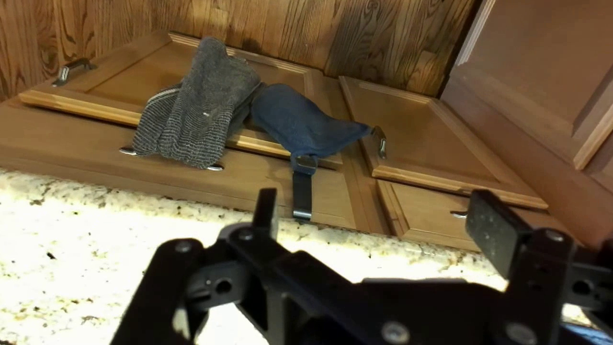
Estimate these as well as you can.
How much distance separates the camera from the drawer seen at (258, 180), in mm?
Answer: Its depth is about 449 mm.
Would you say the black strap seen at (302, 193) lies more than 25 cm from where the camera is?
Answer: Yes.
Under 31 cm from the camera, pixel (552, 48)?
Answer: No.
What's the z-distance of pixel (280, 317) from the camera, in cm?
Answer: Close to 10.0 cm.
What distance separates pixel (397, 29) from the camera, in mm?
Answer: 1100 mm or so.
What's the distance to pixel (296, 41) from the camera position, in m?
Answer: Approximately 1.124 m.
